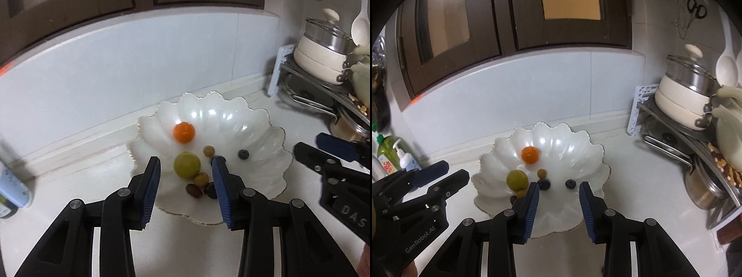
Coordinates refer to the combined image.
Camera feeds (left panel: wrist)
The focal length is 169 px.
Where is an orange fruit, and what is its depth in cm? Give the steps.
Location: (184, 132)
Edge pixels: (172, 132), (195, 132)
Span in pixels = 195 − 172 = 23 px
True span ≈ 4.8 cm
Distance from the camera = focal length × true span ÷ span in pixels = 169 × 4.8 ÷ 23 = 35.3 cm
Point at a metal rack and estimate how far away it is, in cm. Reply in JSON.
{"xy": [311, 80], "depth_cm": 32.7}
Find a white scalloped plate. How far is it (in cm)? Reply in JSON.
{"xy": [245, 121], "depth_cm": 35.2}
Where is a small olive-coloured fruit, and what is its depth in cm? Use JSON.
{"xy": [209, 150], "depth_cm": 32.6}
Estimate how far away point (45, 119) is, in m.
0.246
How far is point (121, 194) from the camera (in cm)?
7.4
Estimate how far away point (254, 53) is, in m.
0.427
